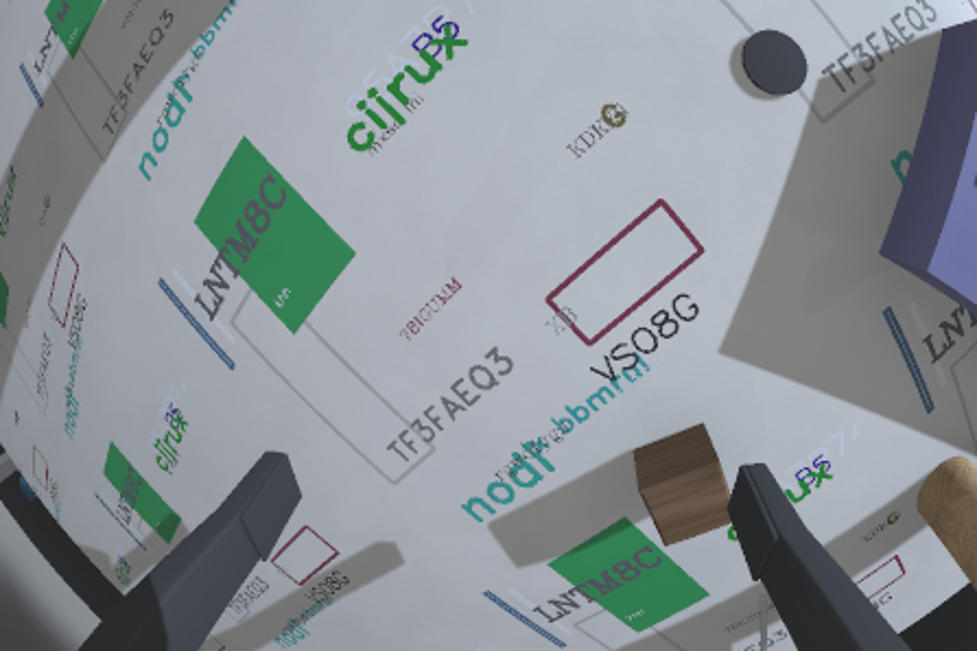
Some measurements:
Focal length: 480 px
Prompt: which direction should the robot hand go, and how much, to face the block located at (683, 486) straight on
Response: 50 millimeters to the right and 23 millimeters down, roughly.

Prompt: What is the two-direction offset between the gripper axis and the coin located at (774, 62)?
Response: I'd say 75 millimeters to the right and 101 millimeters up.

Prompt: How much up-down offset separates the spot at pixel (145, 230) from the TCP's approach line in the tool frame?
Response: Roughly 57 millimeters up.

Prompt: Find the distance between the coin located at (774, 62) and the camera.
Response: The coin located at (774, 62) sits about 109 millimeters away.

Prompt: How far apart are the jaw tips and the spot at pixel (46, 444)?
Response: The spot at pixel (46, 444) is 369 millimeters away.

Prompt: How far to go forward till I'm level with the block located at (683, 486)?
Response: Estimated 27 millimeters.

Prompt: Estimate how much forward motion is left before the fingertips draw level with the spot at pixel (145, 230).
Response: Still 75 millimeters.

